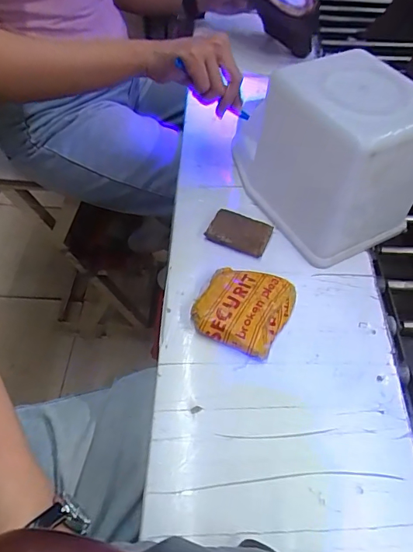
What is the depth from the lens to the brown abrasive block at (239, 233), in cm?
51.6
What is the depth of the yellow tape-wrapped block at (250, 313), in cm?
45.0
